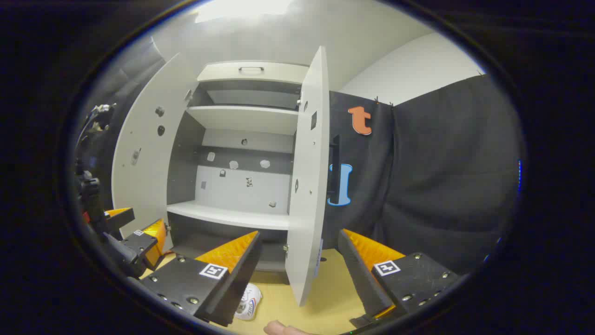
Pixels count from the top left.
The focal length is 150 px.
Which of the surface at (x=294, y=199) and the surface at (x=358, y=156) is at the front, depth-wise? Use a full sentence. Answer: Of the surface at (x=294, y=199) and the surface at (x=358, y=156), the camera is closer to the surface at (x=294, y=199).
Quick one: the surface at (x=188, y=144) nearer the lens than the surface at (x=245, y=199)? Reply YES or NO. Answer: YES
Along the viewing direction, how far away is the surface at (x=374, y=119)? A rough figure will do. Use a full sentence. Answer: The estimated depth of the surface at (x=374, y=119) from the camera is 1.09 m.
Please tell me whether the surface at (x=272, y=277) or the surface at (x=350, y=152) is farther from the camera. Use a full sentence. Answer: Of the surface at (x=272, y=277) and the surface at (x=350, y=152), the one farther from the camera is the surface at (x=350, y=152).
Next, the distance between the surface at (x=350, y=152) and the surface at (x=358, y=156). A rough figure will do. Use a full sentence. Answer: The surface at (x=350, y=152) and the surface at (x=358, y=156) sit about 0.08 m from each other.
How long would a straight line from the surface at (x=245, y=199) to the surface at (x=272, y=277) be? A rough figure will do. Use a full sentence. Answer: The straight-line distance between the surface at (x=245, y=199) and the surface at (x=272, y=277) is 0.46 m.
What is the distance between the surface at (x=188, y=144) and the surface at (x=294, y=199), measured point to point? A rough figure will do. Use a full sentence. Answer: In the real scene, the surface at (x=188, y=144) and the surface at (x=294, y=199) are separated by 0.57 m, point to point.
